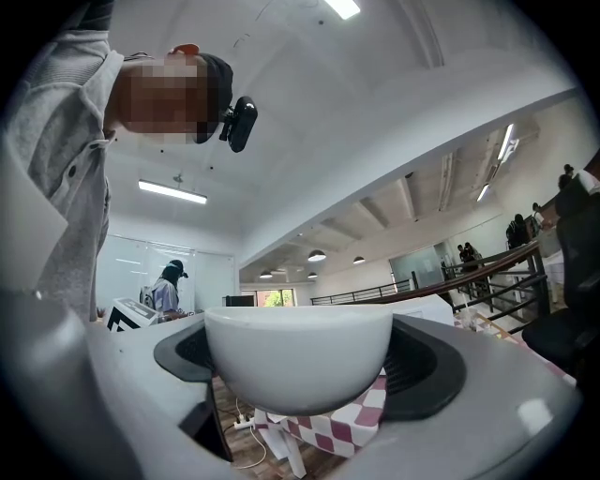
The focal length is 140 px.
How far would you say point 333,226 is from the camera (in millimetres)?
5749

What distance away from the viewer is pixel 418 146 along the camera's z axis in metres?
1.157

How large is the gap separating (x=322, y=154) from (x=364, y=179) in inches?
42.09

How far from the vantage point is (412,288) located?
4.616 metres

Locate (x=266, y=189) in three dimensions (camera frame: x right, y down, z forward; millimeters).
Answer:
(-884, -1325, 3440)

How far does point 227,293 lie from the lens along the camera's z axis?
3.405 meters

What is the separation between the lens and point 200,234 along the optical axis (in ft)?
11.408

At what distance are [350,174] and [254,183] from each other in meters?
2.533

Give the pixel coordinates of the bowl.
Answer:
(298,347)

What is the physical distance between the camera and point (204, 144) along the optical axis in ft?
7.161

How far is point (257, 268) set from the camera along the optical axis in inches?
264.38

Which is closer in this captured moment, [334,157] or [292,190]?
[334,157]

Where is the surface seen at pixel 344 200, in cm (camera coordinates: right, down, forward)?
(58.1, -56.2, 182.8)

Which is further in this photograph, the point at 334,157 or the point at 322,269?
the point at 322,269

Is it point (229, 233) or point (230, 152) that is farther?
point (229, 233)

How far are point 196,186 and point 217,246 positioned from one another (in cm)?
171.0

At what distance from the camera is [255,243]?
3.414 metres

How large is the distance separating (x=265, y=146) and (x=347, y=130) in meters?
1.622
